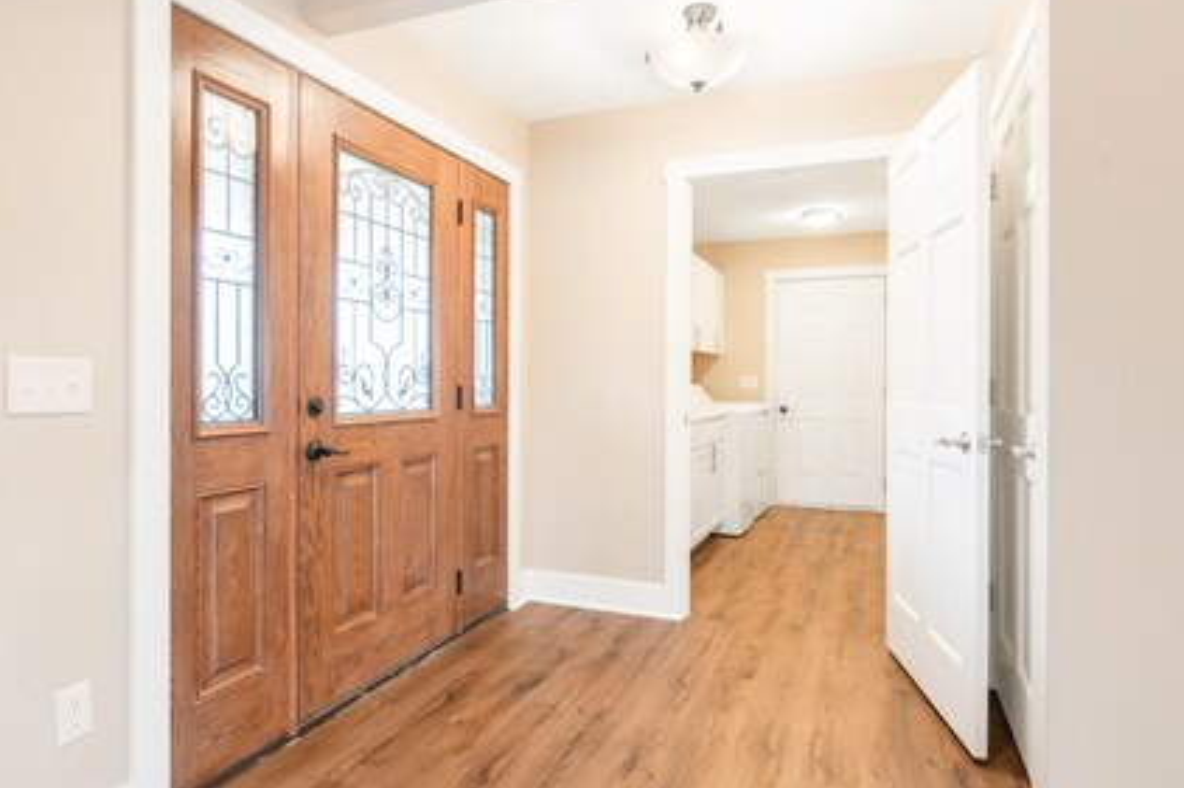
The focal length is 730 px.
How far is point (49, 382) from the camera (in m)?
1.60
